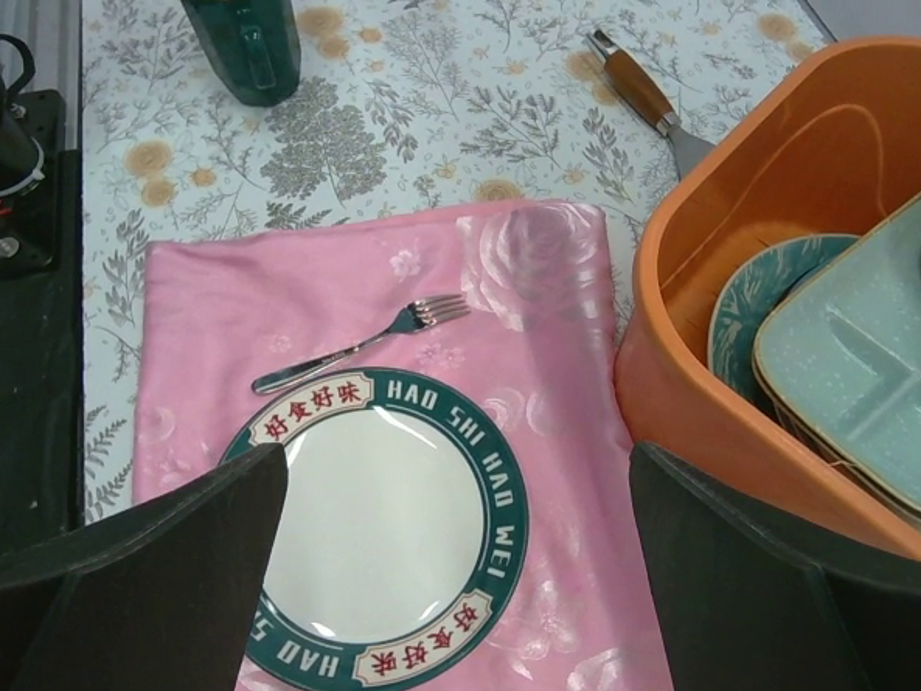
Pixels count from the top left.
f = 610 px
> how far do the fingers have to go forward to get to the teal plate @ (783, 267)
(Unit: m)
0.241
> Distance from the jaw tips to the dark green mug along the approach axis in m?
0.404
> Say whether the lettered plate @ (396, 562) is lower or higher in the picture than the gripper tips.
lower
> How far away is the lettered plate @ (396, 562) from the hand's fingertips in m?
0.247
